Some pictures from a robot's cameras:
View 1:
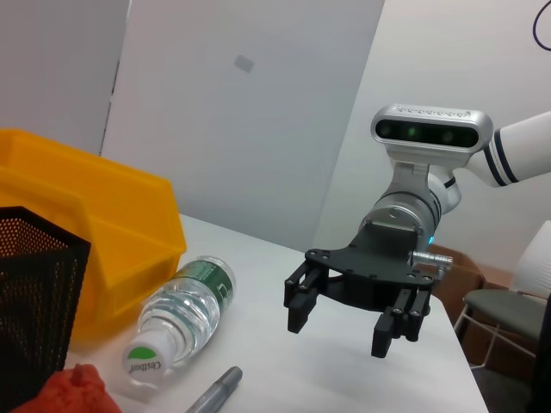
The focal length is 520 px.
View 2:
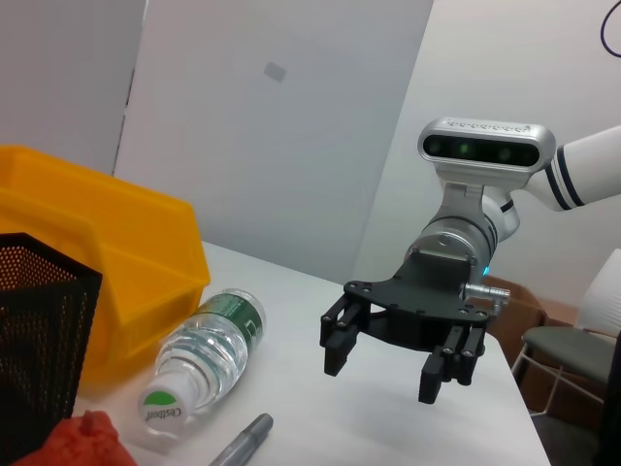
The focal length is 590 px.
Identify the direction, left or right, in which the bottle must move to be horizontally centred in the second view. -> Right.
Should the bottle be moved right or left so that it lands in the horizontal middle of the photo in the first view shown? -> Right.
